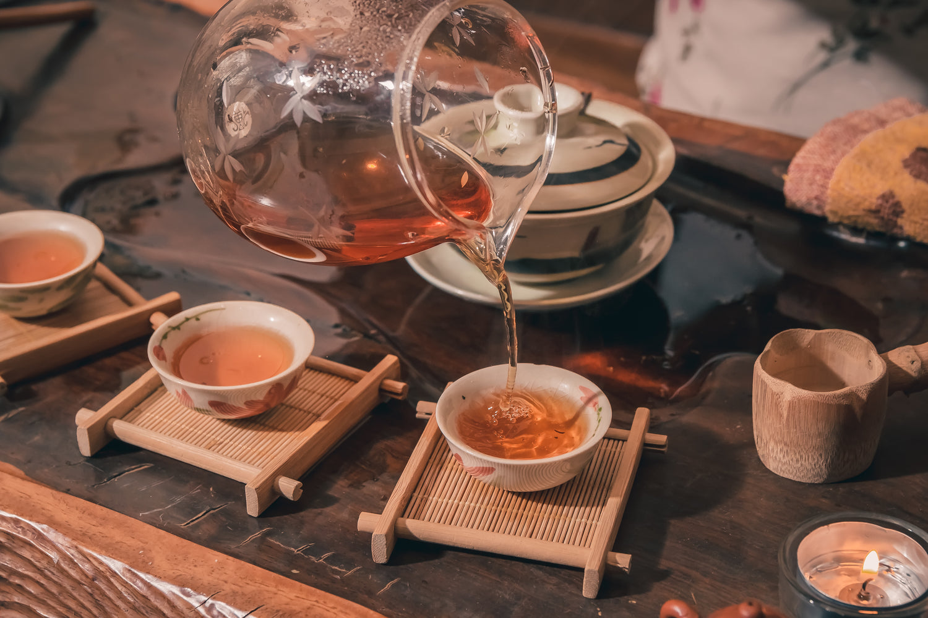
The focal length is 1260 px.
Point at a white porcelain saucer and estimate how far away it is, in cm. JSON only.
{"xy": [552, 294], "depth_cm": 56.4}
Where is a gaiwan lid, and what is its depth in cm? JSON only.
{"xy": [590, 160], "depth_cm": 54.4}
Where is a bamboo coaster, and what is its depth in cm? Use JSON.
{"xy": [252, 436], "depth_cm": 48.9}
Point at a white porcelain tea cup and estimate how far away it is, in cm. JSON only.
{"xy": [524, 467], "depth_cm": 44.2}
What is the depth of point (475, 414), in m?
0.47
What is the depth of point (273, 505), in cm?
47.0
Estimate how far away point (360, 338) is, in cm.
55.6
